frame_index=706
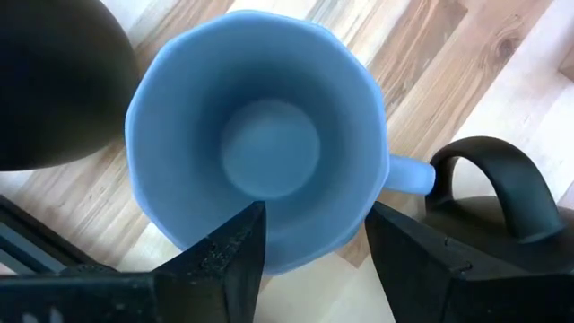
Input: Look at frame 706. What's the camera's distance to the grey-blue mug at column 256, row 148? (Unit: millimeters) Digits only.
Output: 151
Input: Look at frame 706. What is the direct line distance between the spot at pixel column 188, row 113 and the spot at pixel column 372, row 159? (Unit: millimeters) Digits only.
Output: 74
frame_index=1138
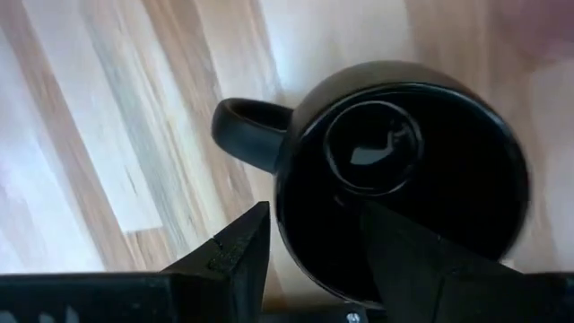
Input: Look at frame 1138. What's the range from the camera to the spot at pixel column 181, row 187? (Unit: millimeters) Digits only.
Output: 250
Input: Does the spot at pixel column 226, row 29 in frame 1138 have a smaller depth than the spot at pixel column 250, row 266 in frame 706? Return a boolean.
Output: False
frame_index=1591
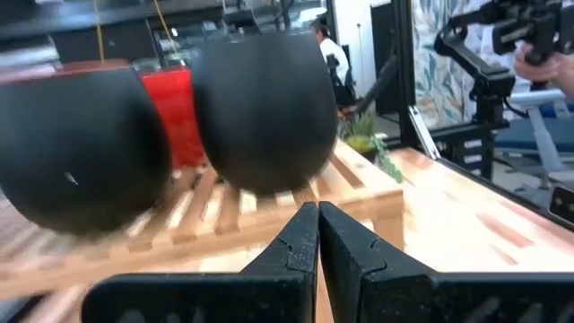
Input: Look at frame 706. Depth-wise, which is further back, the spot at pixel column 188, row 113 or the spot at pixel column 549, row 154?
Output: spot at pixel column 549, row 154
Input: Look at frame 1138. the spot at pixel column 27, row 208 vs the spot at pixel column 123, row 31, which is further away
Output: spot at pixel column 27, row 208
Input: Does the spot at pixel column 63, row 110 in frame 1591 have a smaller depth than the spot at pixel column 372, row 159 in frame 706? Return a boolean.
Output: False
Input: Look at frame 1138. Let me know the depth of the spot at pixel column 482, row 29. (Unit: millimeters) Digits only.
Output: 175
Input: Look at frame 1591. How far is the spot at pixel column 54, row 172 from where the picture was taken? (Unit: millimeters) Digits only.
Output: 186
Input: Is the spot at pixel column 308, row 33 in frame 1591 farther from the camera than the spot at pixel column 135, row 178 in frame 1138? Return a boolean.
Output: False
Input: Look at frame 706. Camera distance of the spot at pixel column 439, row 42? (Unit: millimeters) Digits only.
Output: 211
